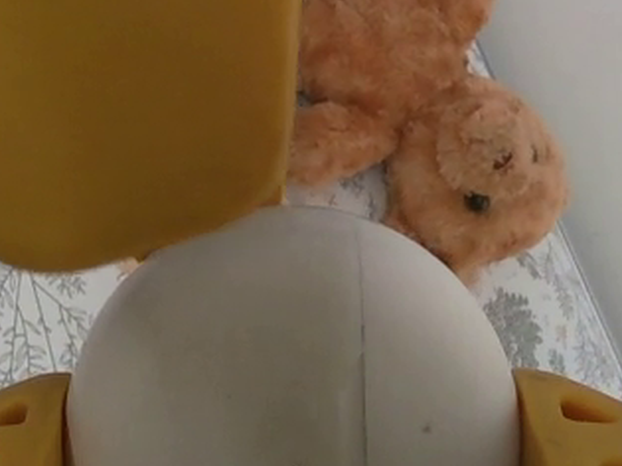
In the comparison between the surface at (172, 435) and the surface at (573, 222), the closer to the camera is the surface at (172, 435).
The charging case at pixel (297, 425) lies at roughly 7.9 cm from the camera.
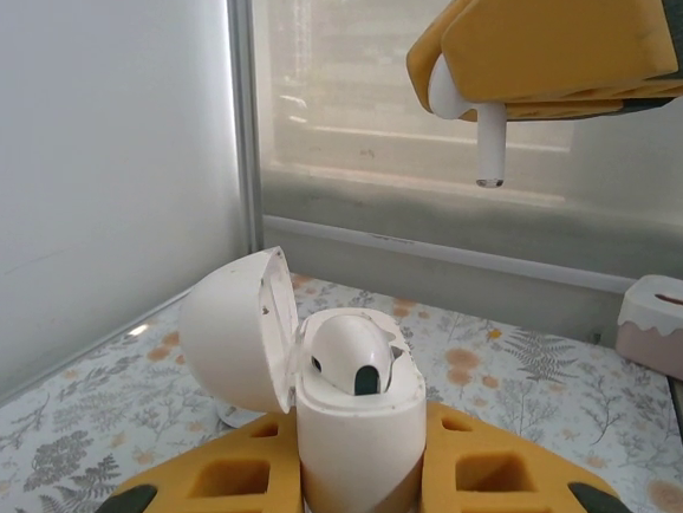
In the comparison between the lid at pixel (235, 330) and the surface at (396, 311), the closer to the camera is the lid at pixel (235, 330).
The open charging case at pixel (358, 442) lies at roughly 6.4 cm from the camera.
